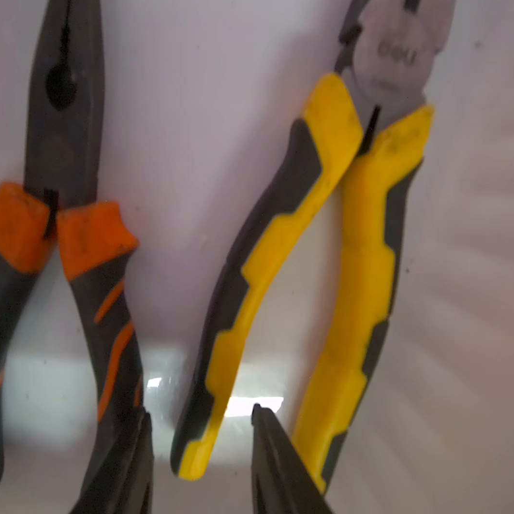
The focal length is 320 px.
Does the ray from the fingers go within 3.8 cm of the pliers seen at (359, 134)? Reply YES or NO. NO.
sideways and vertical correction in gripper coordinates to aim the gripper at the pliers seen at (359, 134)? 3.7 cm to the right and 7.2 cm up.
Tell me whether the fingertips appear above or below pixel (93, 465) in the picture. Above.
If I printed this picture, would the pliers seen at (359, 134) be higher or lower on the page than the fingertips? Higher.
